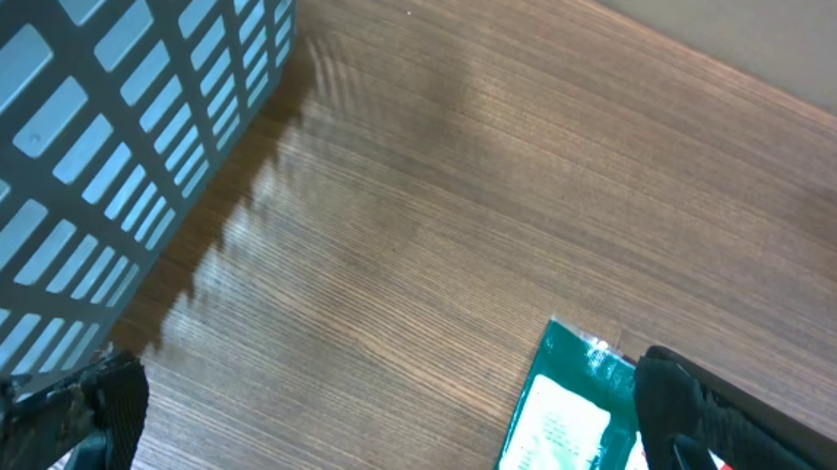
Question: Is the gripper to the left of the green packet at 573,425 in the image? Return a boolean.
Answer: true

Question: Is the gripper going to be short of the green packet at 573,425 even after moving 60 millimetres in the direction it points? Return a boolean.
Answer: true

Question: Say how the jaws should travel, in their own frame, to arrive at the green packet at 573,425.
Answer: 115 millimetres right, then 185 millimetres down, then 139 millimetres forward

